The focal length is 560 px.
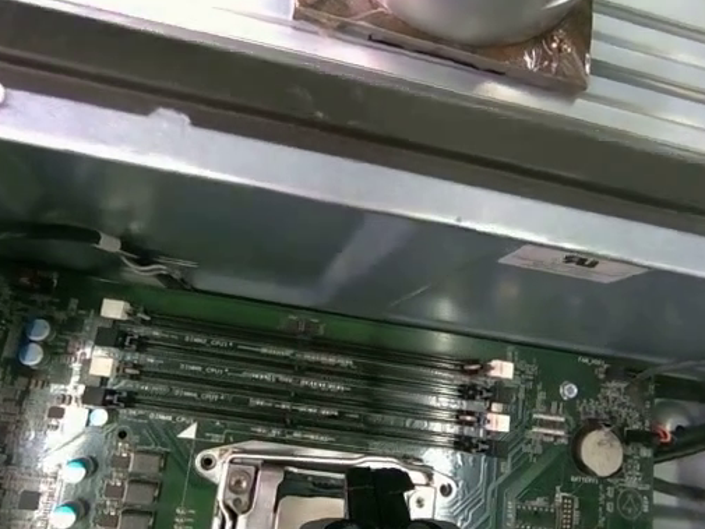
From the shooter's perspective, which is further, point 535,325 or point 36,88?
point 535,325

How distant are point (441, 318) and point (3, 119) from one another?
16.5cm

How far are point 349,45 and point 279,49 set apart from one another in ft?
0.115

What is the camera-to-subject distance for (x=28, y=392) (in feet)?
0.639

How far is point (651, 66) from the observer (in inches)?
12.54

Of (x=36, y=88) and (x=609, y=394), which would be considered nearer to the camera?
(x=36, y=88)

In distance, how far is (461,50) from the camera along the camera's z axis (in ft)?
0.934

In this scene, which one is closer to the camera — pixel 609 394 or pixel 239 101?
pixel 239 101

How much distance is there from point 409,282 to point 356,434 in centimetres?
8.2

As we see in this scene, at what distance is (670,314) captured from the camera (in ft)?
0.528

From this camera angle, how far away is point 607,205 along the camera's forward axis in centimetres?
8.6

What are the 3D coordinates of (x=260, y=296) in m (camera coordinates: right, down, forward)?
(-0.035, 0.012, 0.211)

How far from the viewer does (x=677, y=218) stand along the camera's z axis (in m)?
0.088

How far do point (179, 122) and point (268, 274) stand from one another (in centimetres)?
10.9

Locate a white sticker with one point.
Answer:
(566,261)

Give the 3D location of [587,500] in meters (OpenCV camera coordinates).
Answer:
(0.099, 0.100, 0.232)

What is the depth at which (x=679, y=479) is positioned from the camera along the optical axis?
261 millimetres

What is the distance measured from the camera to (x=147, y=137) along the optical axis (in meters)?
0.073
